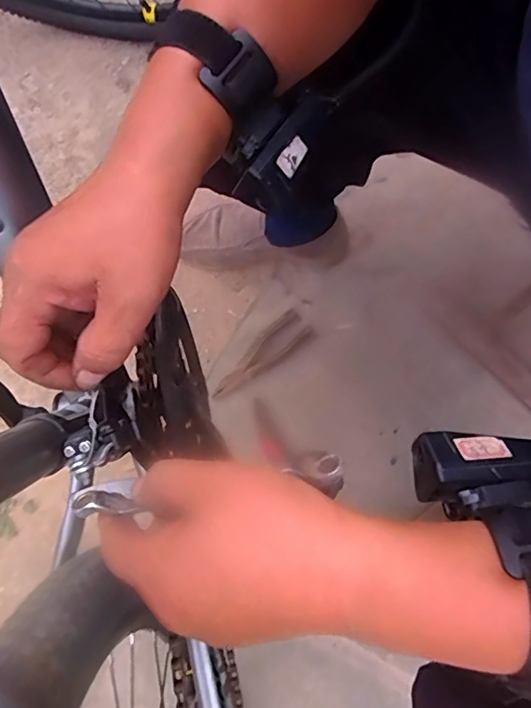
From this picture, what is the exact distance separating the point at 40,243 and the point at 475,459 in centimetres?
23.3

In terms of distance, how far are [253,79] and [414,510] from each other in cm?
58.1

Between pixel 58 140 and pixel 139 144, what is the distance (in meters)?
0.649

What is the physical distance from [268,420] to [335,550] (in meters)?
0.508

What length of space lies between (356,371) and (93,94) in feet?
1.957

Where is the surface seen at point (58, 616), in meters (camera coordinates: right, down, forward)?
(-0.103, 0.131, 0.265)

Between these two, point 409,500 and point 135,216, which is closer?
point 135,216

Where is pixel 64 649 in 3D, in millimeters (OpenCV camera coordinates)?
(-94, 138, 249)

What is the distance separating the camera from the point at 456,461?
249mm

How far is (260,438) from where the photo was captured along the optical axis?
27.64 inches

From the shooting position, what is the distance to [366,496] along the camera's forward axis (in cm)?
71.0

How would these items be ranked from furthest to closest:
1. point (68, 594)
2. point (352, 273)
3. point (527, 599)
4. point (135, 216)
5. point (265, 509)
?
point (352, 273), point (68, 594), point (135, 216), point (265, 509), point (527, 599)

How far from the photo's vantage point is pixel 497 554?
8.09 inches

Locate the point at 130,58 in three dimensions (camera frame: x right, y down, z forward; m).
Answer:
(-0.217, -0.473, 0.850)

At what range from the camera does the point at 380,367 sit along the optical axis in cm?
74.8

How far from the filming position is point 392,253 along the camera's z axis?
778mm

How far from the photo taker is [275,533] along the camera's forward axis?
0.709 feet

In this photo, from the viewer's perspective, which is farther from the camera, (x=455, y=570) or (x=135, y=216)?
(x=135, y=216)

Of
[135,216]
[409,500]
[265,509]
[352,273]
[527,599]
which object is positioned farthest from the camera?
[352,273]

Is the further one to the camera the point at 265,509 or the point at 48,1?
the point at 48,1

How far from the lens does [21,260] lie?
0.843 ft

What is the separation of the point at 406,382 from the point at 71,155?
60.7 cm

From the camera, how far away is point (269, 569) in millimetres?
211
